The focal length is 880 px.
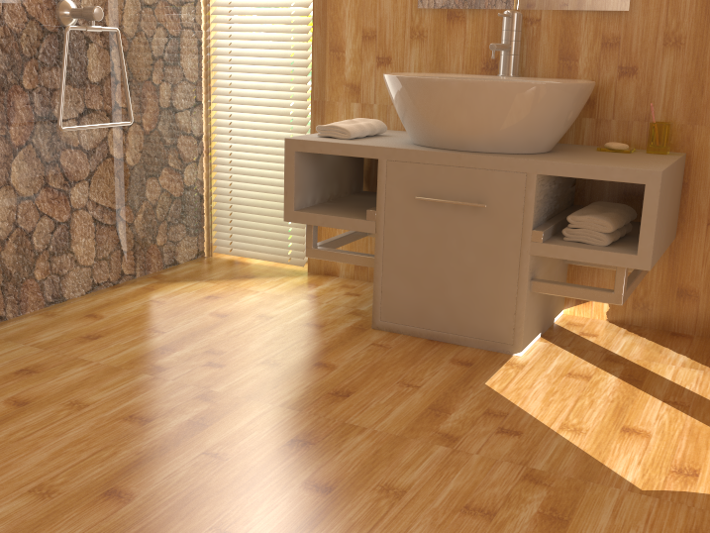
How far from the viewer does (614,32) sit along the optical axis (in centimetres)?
272

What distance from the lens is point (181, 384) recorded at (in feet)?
7.40

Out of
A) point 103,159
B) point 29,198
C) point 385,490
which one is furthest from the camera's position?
point 103,159

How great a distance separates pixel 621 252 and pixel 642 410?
44cm

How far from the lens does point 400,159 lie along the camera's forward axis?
2.59m

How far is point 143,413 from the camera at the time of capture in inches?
81.7

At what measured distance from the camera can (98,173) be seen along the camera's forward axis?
2.95m

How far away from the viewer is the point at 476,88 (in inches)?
95.1

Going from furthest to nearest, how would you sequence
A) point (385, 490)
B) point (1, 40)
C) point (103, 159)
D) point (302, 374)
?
point (103, 159) > point (1, 40) > point (302, 374) > point (385, 490)

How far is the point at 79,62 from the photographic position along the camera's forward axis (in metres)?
2.80

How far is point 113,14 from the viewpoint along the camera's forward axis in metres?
2.91

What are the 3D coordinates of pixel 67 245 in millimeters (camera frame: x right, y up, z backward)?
(-937, 69, -2866)

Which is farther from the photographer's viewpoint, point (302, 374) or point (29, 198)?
point (29, 198)

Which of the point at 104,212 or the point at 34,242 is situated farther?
the point at 104,212

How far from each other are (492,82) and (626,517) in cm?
123

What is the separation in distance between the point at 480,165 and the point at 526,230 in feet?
0.73

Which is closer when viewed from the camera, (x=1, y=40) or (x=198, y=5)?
(x=1, y=40)

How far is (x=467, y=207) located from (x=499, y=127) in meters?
0.24

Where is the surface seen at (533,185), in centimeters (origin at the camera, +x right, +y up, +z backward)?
(49, 22, -243)

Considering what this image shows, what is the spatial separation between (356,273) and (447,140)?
89 centimetres

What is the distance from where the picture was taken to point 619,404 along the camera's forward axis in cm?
222

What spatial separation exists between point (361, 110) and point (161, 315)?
103 cm

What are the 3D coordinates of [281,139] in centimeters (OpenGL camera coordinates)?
(-28, 48, -333)
